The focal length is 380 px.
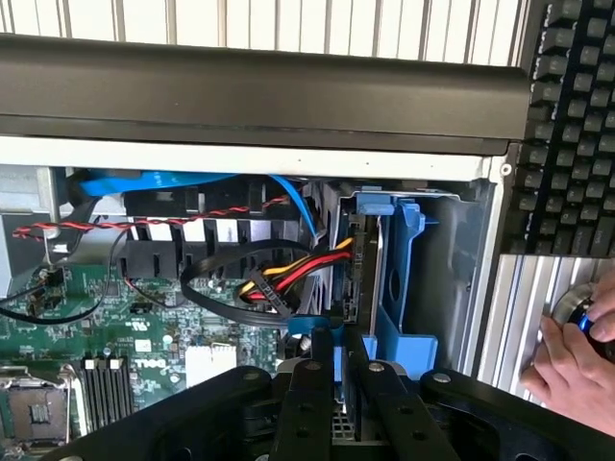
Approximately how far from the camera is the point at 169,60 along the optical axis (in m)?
0.145

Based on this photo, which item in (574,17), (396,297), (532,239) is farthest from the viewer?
(532,239)

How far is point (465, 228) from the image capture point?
20.4 centimetres

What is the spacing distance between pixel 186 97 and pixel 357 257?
101 millimetres

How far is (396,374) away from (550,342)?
0.351 m

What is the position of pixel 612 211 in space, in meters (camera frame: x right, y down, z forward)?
(0.266, -0.020, 0.326)

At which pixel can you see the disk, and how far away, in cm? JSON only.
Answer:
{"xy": [359, 273], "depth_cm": 18.9}

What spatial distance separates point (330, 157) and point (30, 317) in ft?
0.970

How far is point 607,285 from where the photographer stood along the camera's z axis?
1.156 ft

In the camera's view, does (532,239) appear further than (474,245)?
Yes

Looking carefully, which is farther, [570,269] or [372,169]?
[570,269]

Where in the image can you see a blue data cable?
(184,183)

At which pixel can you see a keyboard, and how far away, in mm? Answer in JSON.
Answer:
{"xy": [572, 115], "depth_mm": 294}

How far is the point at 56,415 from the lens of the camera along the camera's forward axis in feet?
1.133

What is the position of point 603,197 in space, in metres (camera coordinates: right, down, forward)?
(0.255, -0.032, 0.321)

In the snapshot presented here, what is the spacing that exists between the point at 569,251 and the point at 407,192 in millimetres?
241

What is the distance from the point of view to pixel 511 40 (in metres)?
0.317

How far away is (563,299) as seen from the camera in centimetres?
38.4

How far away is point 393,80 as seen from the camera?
0.152 meters

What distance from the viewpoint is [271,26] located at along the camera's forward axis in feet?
0.984
